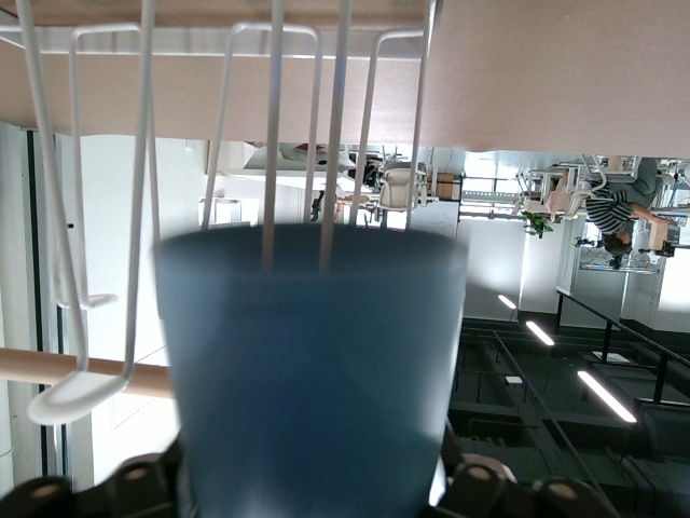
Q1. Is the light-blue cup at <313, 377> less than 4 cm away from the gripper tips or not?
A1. no

